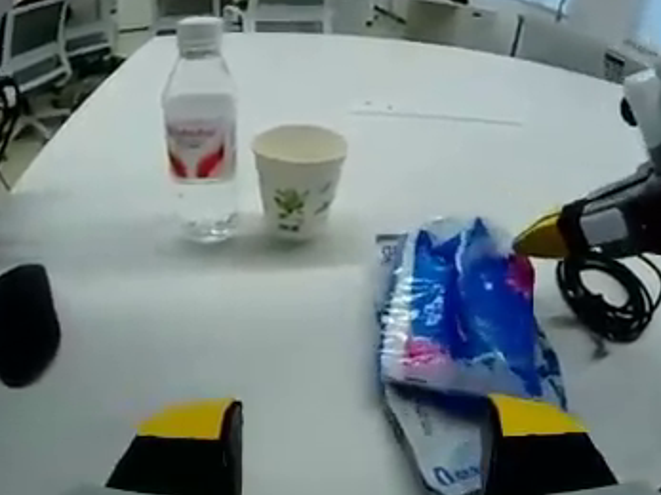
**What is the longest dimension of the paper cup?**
Approx. 93 mm

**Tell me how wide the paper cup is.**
Approx. 60 mm

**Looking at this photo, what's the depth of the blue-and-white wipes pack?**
Approx. 229 mm

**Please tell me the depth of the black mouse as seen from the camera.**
Approx. 200 mm

